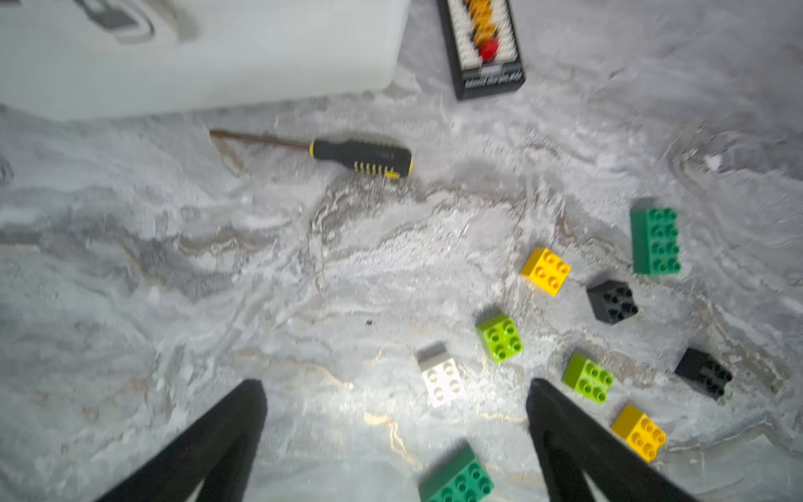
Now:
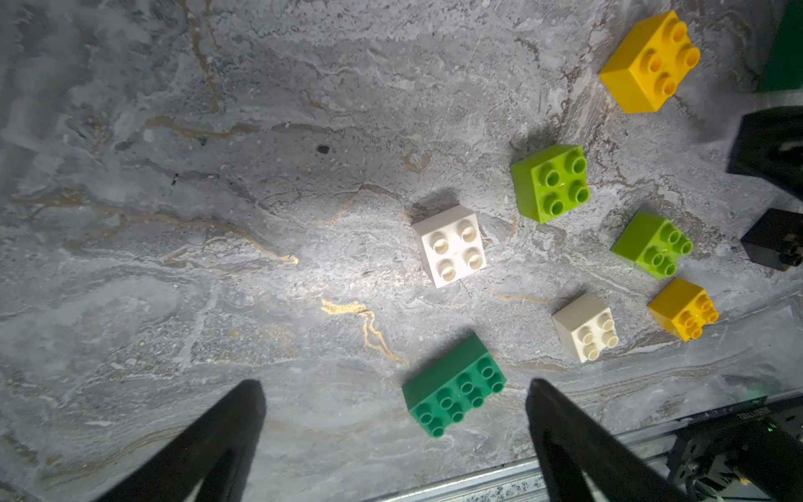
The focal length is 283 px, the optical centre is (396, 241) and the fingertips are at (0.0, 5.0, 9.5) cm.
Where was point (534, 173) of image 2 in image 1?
[485, 333]
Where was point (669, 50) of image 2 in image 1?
[550, 266]
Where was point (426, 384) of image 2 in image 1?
[434, 484]
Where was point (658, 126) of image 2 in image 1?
[570, 298]
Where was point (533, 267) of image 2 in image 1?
[504, 393]
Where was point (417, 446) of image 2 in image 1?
out of view
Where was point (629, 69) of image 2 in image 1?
[530, 275]
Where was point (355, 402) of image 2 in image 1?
[385, 497]
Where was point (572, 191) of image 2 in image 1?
[511, 344]
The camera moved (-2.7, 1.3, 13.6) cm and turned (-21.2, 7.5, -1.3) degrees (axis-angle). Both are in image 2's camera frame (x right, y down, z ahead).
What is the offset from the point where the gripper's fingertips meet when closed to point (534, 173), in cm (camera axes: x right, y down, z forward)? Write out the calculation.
In image 1: (485, 333)
Lens distortion: small
Without the rotation = (485, 333) rotated by (21.2, -7.5, 1.3) degrees = (441, 225)
Parallax in x = 441 - 534 = -93 px
Pixels from centre = 441 - 396 = 45 px
Depth = (focal length * move right - pixels from centre * move ahead) / parallax = (283 * (-2.7) - 45 * 13.6) / (-93) = (-764.1 - 612) / (-93) = -1376.1 / (-93) = 14.8 cm
Right of the camera ~ 7.2 cm
Down from the camera ~ -3.3 cm
From the fingertips = (right, down, depth) - fingertips = (7.2, -3.3, 14.8) - (0.0, 5.0, 9.5) = (7.2, -8.3, 5.3) cm
Would closing now pinch that exact spot? no
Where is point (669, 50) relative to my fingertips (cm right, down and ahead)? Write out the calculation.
In image 1: (550, 266)
Lens distortion: small
Without the rotation = (550, 266) rotated by (21.2, -7.5, 1.3) degrees = (509, 164)
Parallax in x = 509 - 669 = -160 px
Pixels from centre = 509 - 396 = 113 px
Depth = (focal length * move right - pixels from centre * move ahead) / parallax = (283 * (-2.7) - 113 * 13.6) / (-160) = (-764.1 - 1536.8) / (-160) = -2300.9 / (-160) = 14.4 cm
Right of the camera ~ 14.0 cm
Down from the camera ~ -9.1 cm
From the fingertips = (right, down, depth) - fingertips = (14.0, -9.1, 14.4) - (0.0, 5.0, 9.5) = (14.0, -14.1, 4.9) cm
Would closing now pinch that exact spot? no
